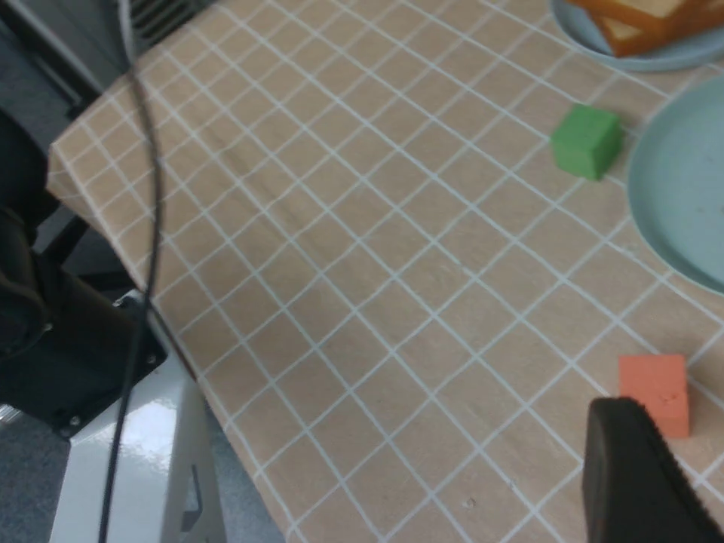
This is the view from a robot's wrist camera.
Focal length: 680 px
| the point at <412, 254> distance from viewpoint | 51.6 centimeters |
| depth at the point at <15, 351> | 46.2 centimeters |
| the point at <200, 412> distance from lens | 54.6 centimeters |
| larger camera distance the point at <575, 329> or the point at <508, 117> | The point at <508, 117> |
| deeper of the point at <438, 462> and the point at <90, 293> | The point at <90, 293> |
